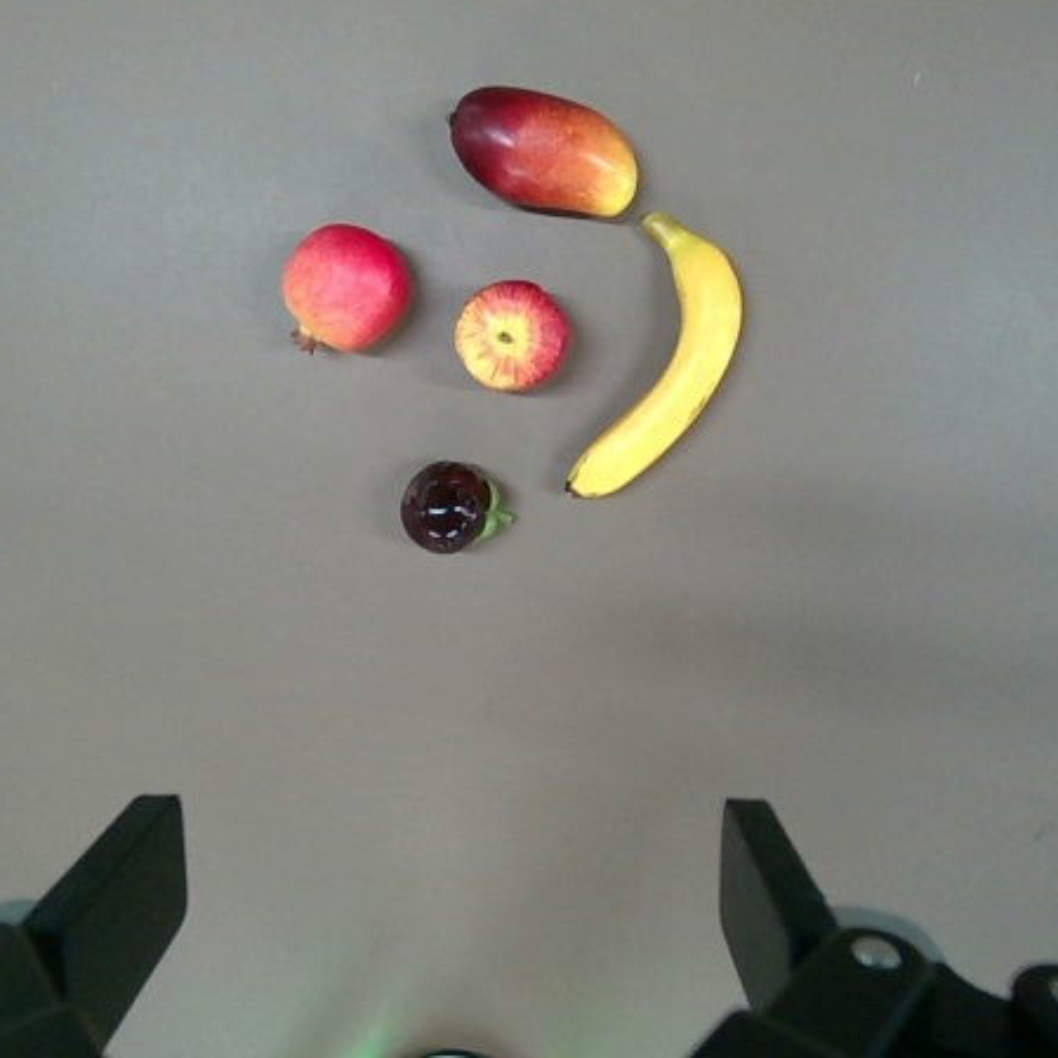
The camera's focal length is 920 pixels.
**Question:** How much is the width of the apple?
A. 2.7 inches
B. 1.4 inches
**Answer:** A

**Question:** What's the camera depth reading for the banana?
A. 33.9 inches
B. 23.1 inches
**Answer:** B

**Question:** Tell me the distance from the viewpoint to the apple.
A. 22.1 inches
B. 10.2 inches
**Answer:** A

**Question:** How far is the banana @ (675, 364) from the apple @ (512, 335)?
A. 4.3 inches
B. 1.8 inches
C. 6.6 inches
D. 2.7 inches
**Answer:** A

